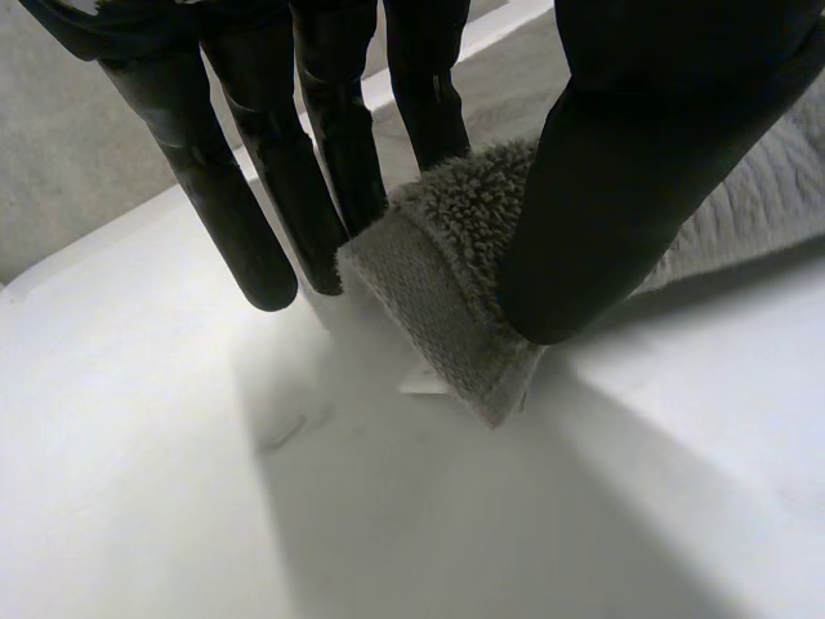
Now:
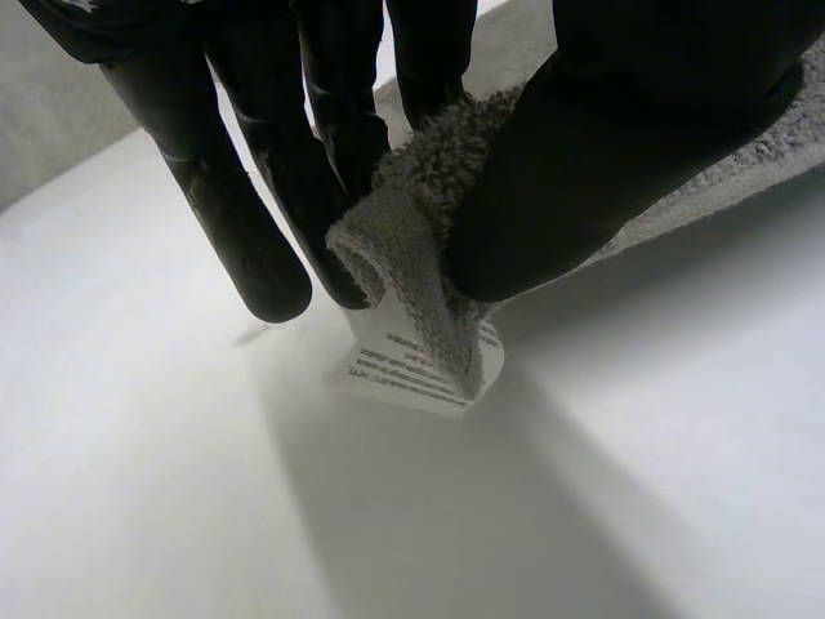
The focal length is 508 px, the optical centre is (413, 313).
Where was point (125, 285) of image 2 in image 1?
[121, 358]
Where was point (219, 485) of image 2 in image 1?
out of view
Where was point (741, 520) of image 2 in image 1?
out of view
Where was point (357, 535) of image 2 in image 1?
out of view
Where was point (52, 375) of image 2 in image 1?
[3, 483]
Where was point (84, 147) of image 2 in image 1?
[111, 207]
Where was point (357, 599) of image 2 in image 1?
out of view
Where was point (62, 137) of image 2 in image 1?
[89, 196]
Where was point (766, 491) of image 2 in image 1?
out of view
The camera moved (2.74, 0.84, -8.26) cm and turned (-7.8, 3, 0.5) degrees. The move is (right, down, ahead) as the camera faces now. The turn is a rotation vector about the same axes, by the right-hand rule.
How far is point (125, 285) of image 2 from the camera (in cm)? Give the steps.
Match in image 1: (121, 358)
Lens distortion: small
Without the rotation = (121, 358) rotated by (7.8, -3, -0.5) degrees = (86, 292)
Shift in x = 86 - 125 = -39 px
Pixels from centre = 86 - 413 = -327 px
Depth = (focal length · move right - pixels from centre · move ahead) / shift = (508 · 2.74 - (-327) · (-8.26)) / (-39) = (1391.92 - 2701.02) / (-39) = -1309.1 / (-39) = 33.6 cm
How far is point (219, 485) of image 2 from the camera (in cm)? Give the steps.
Match in image 1: out of view, so can't triangulate
Depth ≈ 19.1 cm
